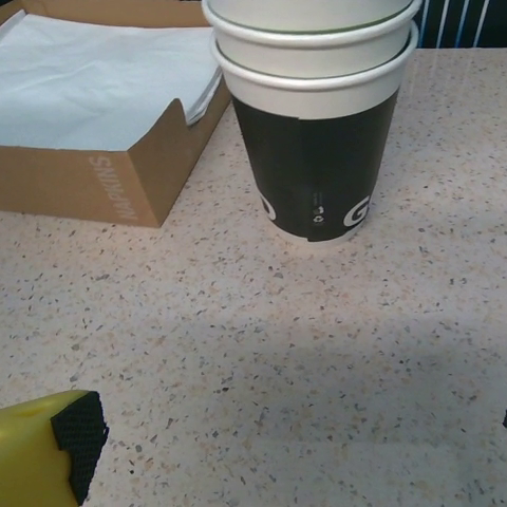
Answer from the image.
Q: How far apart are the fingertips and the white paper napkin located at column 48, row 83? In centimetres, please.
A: 31.9
